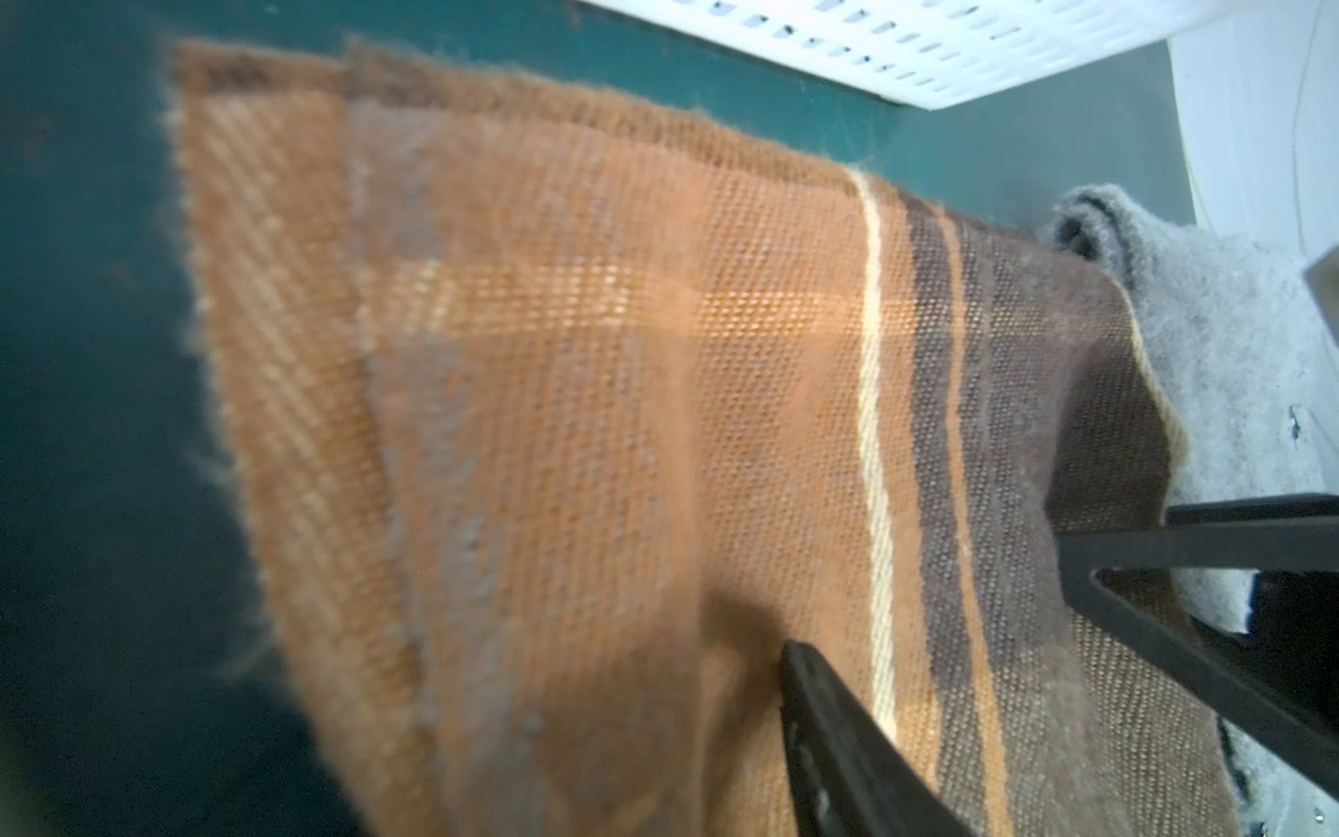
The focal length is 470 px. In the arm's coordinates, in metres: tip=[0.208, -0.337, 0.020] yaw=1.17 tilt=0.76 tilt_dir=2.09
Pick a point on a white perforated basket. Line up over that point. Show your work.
White perforated basket: pixel (932, 54)
Spot straight below the gripper: (664, 676)
Error right in the picture ≈ 0.083 m
Error up in the picture ≈ 0.153 m
Picture right, in the arm's axes = (cos(yaw), sin(yaw)) = (cos(1.17), sin(1.17)) = (0.390, 0.921)
Picture up, in the arm's axes = (-sin(yaw), cos(yaw)) = (-0.921, 0.390)
Move = error right × picture right + error up × picture up = 0.083 × (0.390, 0.921) + 0.153 × (-0.921, 0.390) = (-0.109, 0.136) m
Target = tip + move = (0.208, -0.337) + (-0.109, 0.136) = (0.099, -0.201) m
Distance to move = √((-0.109)² + 0.136²) = 0.174 m
Lined up before moving (within 0.02 m)? 0.174 ≥ 0.02, so no
